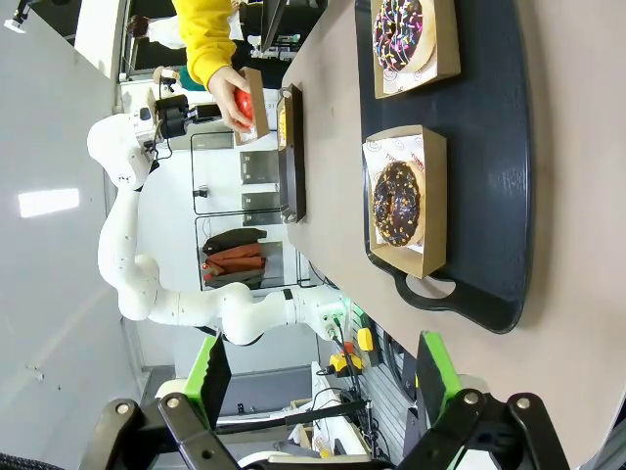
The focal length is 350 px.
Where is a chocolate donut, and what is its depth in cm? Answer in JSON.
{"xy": [398, 191], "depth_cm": 36.7}
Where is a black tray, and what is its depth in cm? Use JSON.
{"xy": [476, 108], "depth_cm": 27.0}
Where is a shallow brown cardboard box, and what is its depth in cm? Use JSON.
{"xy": [418, 264], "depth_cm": 34.5}
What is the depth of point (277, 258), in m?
4.52
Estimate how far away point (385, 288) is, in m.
0.51
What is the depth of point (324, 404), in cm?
118.3
